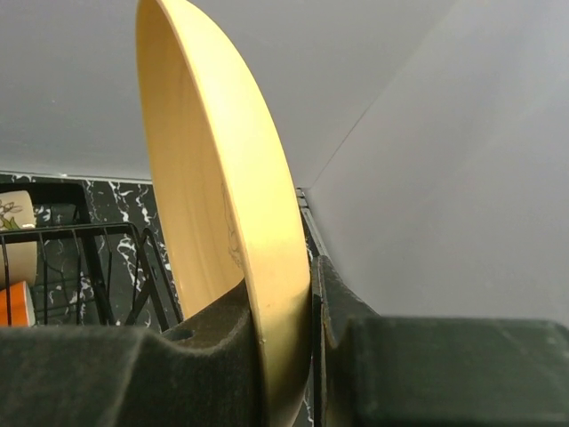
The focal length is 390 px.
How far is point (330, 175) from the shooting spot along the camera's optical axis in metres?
0.877

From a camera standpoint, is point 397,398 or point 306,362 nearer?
point 397,398

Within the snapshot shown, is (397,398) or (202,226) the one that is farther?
(202,226)

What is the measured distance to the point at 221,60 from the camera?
0.108 meters

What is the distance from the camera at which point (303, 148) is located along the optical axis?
2.687 feet

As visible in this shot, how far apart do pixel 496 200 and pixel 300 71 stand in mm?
381

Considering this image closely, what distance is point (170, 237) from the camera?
0.262 metres

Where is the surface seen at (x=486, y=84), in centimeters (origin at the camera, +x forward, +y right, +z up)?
(58.2, 31.8, 20.4)

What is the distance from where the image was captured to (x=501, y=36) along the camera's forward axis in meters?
0.562

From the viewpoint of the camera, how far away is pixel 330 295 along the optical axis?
3.84 inches

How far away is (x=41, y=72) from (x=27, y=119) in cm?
8.3

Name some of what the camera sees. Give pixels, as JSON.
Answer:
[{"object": "yellow plate", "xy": [212, 177]}]

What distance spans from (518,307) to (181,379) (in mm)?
615

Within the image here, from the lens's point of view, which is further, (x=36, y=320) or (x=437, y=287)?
(x=437, y=287)

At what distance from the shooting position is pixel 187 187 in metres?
0.244

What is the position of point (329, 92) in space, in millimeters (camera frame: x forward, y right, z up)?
(713, 84, 225)

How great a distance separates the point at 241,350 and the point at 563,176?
0.579 metres

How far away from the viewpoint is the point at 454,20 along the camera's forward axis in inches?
24.73
